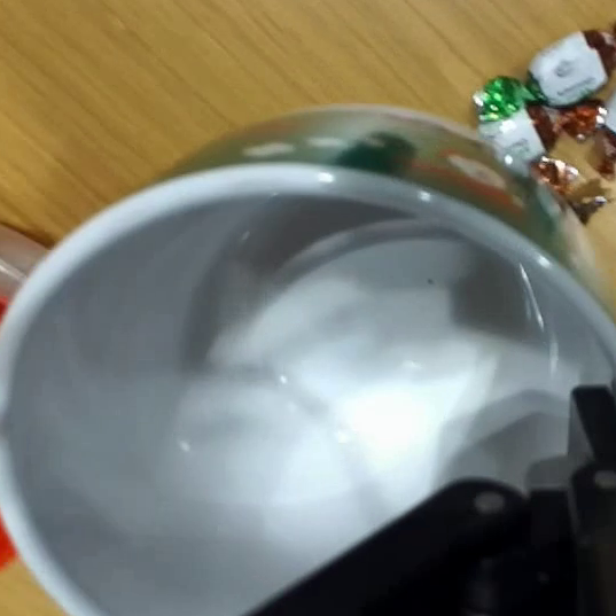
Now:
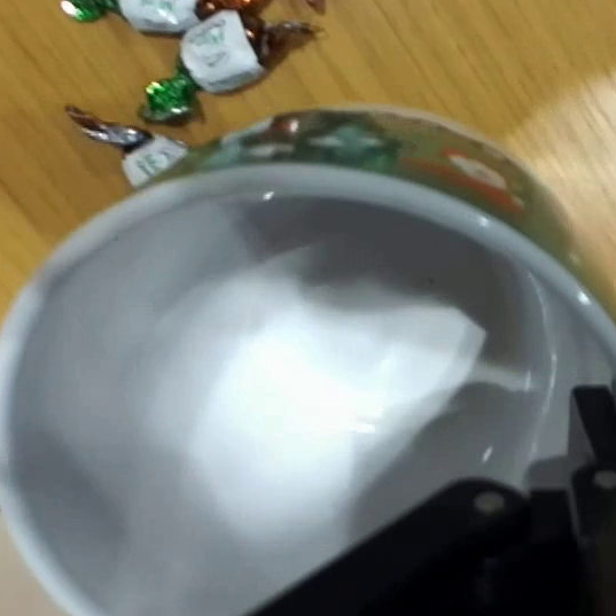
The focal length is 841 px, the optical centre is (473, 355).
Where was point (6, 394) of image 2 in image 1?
moved
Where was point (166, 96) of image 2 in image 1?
hidden
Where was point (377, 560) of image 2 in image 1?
on the gripper
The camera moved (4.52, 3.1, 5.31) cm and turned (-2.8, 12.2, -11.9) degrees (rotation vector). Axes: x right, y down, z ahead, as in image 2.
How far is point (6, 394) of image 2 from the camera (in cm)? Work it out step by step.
Same point in image 1: it moved, so can't triangulate
Depth by eye ≈ 14.2 cm
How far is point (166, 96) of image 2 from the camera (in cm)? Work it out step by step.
Same point in image 1: hidden, so can't triangulate
Depth by eye ≈ 25.8 cm
